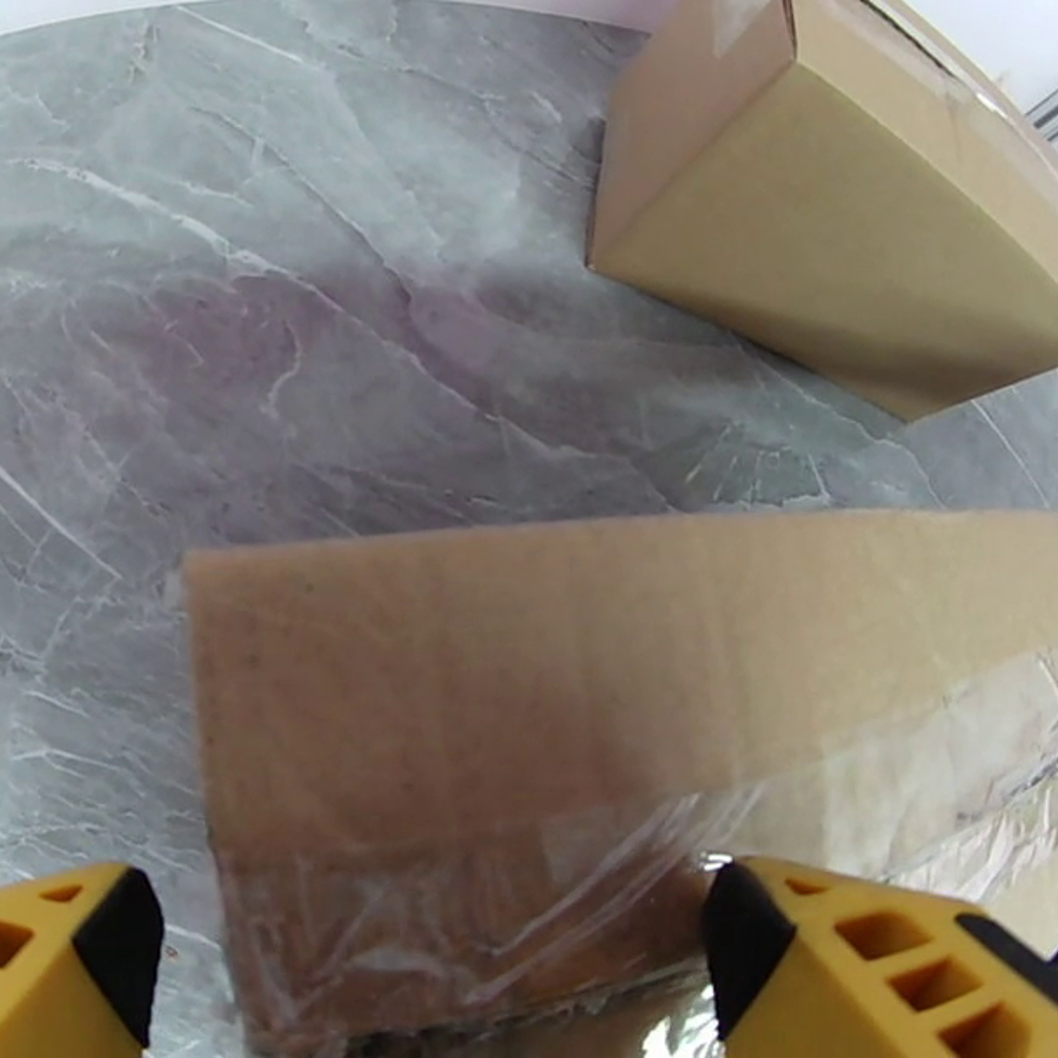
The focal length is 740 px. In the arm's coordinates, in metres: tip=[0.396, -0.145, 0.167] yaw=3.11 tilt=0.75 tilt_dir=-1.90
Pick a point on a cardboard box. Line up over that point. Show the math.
Cardboard box: pixel (482, 743)
Going straight down, the gripper lands at: (459, 902)
Gap right in the image ~ 0.003 m
Gap up in the image ~ 0.022 m
Image right, in the arm's axes = (cos(yaw), sin(yaw)) = (cos(3.11), sin(3.11)) = (-1.000, 0.032)
Image up, in the arm's axes = (-sin(yaw), cos(yaw)) = (-0.032, -1.000)
Move = gap right * image right + gap up * image up = 0.003 * (-1.000, 0.032) + 0.022 * (-0.032, -1.000) = (-0.004, -0.022) m
Target = tip + move = (0.396, -0.145) + (-0.004, -0.022) = (0.392, -0.167) m
Distance to move = sqrt((-0.004)**2 + (-0.022)**2) = 0.022 m
Lined up already (within 0.02 m)? 0.022 >= 0.02, so no
